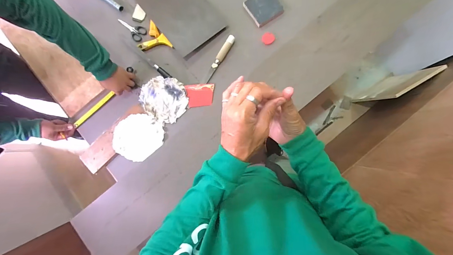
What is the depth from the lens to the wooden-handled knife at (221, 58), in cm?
80.2
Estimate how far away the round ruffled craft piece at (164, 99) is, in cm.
79.4
